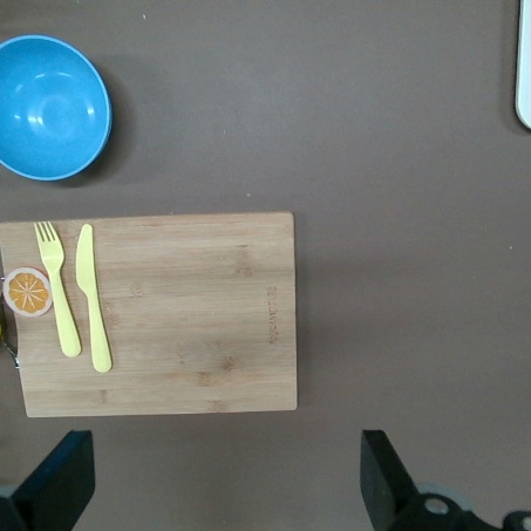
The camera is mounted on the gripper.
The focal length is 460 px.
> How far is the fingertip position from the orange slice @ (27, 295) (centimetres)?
About 43.0 centimetres from the orange slice @ (27, 295).
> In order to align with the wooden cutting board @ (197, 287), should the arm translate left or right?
I'd say left.
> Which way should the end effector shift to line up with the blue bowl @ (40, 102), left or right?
Should be left.
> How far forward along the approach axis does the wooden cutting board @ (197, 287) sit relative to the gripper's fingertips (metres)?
0.352 metres in the pointing direction.
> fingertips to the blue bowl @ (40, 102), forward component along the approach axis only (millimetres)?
Around 327 millimetres to go.
